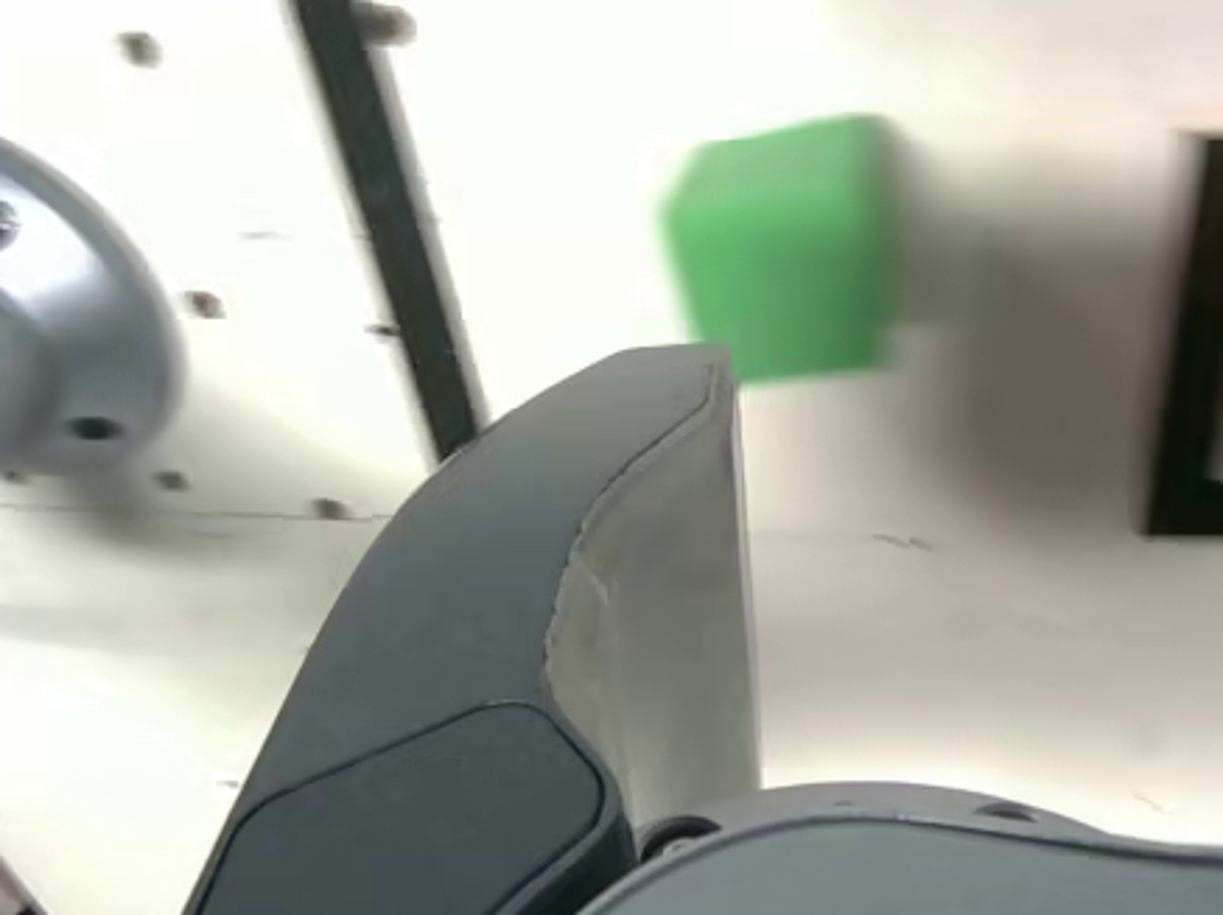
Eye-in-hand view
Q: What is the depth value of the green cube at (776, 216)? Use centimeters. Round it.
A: 20 centimeters
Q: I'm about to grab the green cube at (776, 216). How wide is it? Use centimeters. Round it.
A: 4 centimeters
